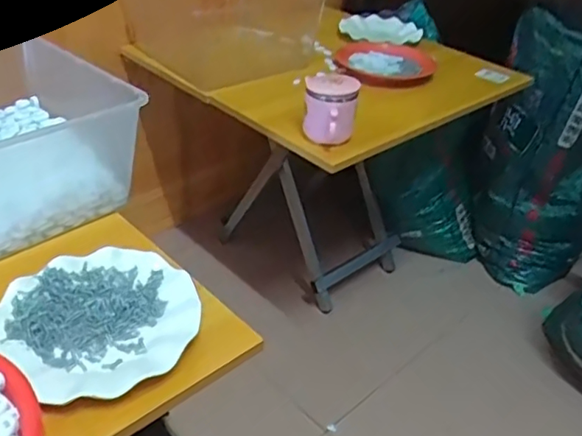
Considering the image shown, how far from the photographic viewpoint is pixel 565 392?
1097 mm

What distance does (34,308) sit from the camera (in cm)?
52.9

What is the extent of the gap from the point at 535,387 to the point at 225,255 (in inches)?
28.86

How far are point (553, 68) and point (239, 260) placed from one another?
790mm

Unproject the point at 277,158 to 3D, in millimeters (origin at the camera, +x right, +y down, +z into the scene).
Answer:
(-27, -117, 1149)

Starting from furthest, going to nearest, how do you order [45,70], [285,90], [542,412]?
[542,412], [285,90], [45,70]

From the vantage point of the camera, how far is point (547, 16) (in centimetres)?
119.9

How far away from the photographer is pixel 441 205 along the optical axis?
1.360m

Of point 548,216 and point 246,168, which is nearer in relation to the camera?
point 548,216

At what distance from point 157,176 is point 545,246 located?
878 millimetres

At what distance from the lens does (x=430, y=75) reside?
1.163 metres

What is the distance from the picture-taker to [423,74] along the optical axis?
116.5cm

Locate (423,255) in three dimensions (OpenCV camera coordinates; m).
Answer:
(0.312, 0.088, 1.374)

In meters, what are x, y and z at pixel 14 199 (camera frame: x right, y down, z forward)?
(-0.298, -0.019, 0.628)

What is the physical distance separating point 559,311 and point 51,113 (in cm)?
88.1

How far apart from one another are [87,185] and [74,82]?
0.165 m

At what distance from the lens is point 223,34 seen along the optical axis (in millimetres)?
1240

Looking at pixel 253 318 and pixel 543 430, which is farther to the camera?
pixel 253 318

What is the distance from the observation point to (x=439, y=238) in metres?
1.366

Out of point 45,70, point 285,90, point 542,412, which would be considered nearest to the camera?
point 45,70

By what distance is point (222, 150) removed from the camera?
4.514 feet

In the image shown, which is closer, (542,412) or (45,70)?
(45,70)

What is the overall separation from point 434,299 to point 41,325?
0.985 metres
